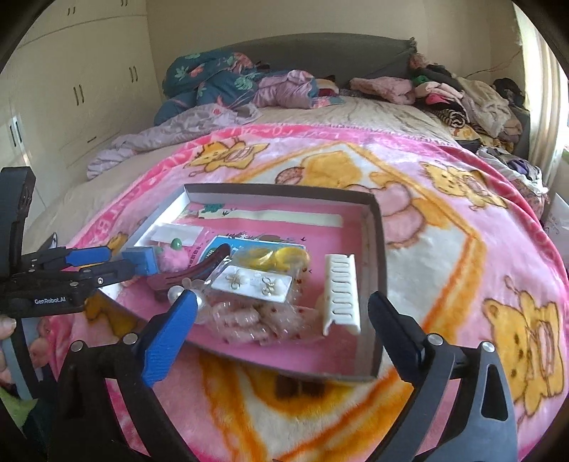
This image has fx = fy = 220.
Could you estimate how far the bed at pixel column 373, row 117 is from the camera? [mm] 816 mm.
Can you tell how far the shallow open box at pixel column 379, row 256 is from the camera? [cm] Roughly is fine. 20 cm.
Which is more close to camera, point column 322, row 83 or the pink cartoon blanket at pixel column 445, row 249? The pink cartoon blanket at pixel column 445, row 249.
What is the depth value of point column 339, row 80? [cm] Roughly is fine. 148 cm.
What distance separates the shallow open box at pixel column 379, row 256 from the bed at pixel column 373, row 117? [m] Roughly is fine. 0.88 m.
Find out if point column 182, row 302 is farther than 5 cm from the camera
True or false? True.
